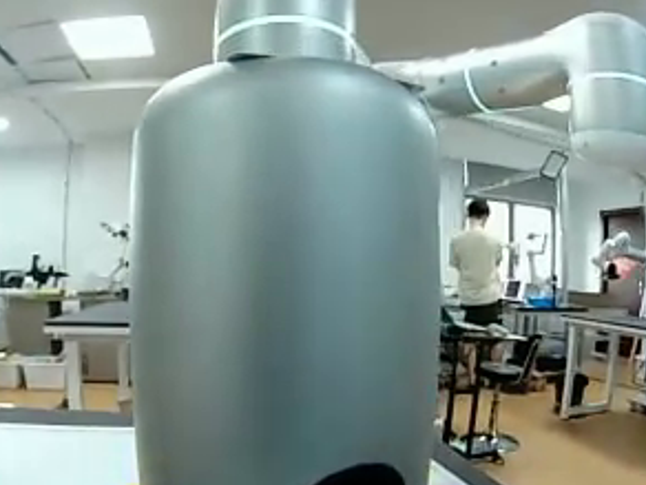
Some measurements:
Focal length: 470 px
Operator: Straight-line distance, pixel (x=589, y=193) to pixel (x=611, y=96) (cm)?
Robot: 581.7cm
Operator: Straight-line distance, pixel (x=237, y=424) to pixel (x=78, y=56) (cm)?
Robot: 384.3cm
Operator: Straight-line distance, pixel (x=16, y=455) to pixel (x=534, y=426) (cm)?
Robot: 316.3cm
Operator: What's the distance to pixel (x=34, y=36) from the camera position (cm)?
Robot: 262.3cm
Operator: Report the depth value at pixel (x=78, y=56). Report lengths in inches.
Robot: 121.2in
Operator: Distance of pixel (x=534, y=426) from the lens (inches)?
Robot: 110.4in
